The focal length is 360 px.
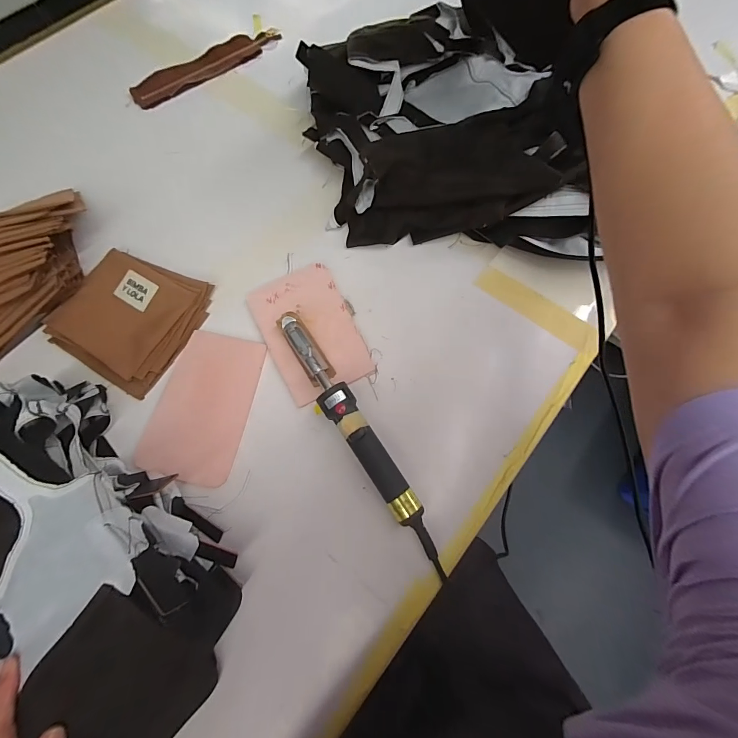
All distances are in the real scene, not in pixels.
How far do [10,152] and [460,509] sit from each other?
47.75 inches

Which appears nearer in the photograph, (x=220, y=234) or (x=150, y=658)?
(x=150, y=658)

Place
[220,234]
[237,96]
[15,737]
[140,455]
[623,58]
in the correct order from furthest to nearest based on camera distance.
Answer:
[237,96], [220,234], [140,455], [15,737], [623,58]

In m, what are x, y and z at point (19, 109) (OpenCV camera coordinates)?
(-0.807, -0.601, 0.791)

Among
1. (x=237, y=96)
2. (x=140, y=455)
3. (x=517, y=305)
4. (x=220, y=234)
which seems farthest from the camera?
(x=237, y=96)

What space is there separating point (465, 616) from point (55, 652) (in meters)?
0.487

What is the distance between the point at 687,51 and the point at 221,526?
0.546 metres

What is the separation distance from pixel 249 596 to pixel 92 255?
517 millimetres

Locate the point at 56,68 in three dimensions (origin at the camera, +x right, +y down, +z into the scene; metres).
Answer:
(-0.732, -0.705, 0.797)

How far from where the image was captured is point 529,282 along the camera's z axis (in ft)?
1.580

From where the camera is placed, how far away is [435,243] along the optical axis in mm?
506

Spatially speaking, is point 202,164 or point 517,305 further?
point 202,164

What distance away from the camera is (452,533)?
1.287 feet

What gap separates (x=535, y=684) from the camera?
20.27 inches

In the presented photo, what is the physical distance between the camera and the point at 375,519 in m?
0.395

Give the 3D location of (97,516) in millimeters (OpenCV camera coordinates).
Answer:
(-224, 121, 303)

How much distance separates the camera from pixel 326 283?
0.484 metres

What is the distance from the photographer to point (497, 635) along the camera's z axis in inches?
21.44

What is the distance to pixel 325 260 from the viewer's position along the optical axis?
1.653ft

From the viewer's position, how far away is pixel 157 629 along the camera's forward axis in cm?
32.6

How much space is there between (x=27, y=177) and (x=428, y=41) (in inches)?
38.35

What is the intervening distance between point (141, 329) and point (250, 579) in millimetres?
335
